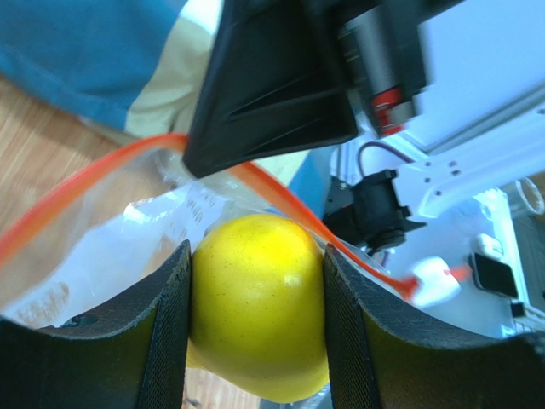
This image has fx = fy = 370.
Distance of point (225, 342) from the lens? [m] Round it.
0.12 m.
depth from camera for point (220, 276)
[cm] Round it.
13 cm.
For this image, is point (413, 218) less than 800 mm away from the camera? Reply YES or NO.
YES.
